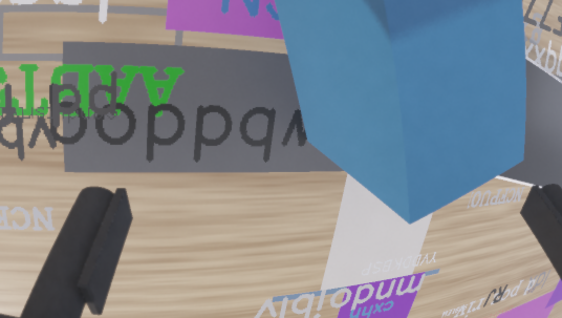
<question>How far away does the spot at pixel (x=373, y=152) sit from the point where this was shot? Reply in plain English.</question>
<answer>The depth is 11.6 cm.</answer>
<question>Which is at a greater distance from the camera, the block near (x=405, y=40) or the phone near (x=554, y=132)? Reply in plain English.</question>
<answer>The phone is the farther one.</answer>
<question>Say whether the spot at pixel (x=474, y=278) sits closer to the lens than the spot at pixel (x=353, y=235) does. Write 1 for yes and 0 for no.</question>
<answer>0</answer>
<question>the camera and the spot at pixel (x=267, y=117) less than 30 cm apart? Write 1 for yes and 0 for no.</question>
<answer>1</answer>
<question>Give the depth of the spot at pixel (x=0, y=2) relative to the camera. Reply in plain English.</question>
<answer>Its depth is about 10.9 cm.</answer>
